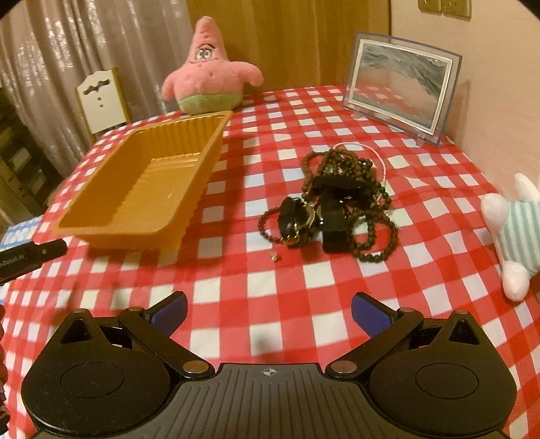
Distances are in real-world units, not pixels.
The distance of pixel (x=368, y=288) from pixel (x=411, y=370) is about 17.5cm.
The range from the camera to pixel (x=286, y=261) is 25.0cm.
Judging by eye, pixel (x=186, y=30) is 99.5cm from the camera.
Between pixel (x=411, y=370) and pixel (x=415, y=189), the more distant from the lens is pixel (x=415, y=189).
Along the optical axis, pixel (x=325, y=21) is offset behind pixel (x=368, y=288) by 22.6cm.
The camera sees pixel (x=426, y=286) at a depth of 20.4cm.
